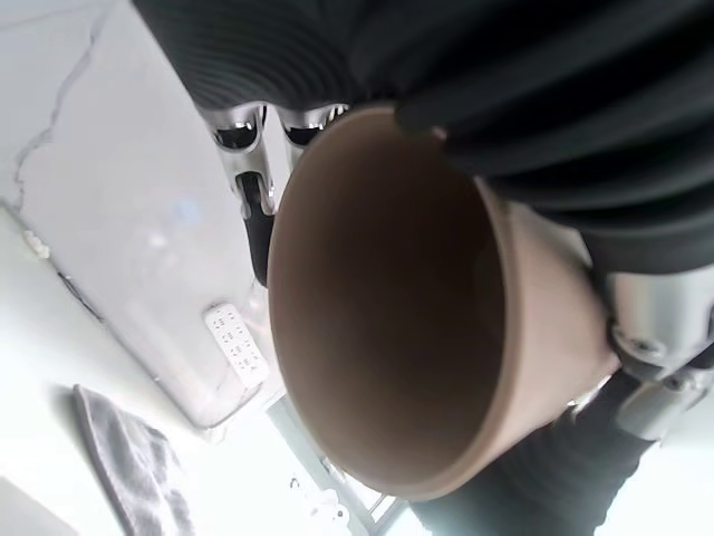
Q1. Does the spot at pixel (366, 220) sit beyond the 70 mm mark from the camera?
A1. Yes

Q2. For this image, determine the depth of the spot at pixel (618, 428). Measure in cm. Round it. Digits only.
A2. 15

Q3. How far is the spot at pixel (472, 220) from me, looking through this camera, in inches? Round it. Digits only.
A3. 5

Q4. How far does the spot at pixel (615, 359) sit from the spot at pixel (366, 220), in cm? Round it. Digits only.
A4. 8

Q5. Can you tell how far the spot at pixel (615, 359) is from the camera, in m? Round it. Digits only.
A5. 0.09

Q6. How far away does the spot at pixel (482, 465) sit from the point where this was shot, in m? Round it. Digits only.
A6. 0.07

